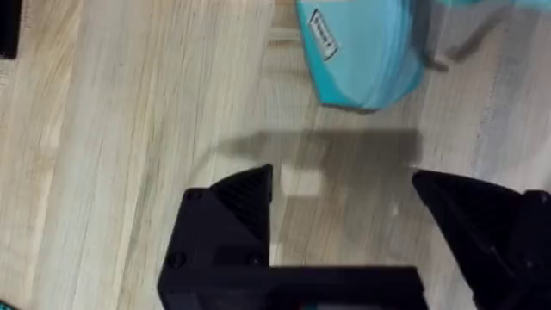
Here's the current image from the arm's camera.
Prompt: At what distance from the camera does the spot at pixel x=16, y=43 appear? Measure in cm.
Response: 30.7 centimeters

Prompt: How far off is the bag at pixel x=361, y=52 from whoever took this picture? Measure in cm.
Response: 19.1 centimeters

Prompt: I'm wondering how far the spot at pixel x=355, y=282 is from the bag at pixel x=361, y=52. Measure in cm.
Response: 14.0 centimeters

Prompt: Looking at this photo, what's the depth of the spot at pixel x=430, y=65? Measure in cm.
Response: 25.4 centimeters

